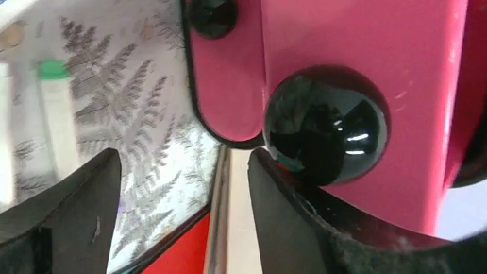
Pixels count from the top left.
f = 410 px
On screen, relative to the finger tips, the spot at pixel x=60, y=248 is lower.
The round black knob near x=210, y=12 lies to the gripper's right.
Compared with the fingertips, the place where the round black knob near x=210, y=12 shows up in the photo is higher.
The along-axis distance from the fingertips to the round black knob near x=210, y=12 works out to 106mm.
